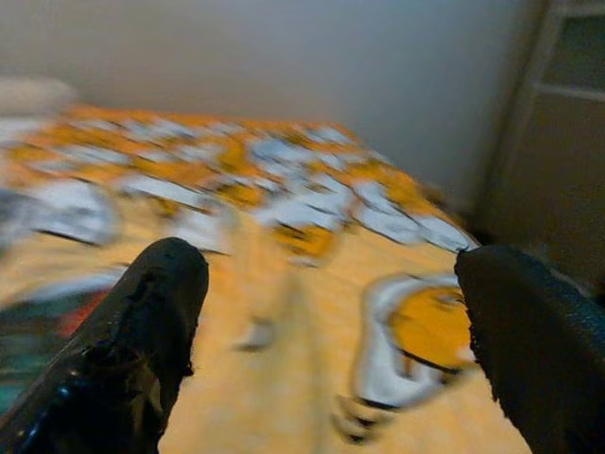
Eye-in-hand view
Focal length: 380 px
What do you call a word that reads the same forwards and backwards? A word that reads the same in both directions is called a palindrome.
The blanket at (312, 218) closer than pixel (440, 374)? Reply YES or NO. NO
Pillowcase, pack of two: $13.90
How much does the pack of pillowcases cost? $13.90
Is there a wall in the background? Yes, there is a plain wall in the background.
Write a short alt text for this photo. A blurry view from between two black gripper fingers of a bed with a yellow and orange patterned cover.
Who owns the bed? The photo can't show that.
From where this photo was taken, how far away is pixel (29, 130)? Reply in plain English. Maybe 41.7 inches.
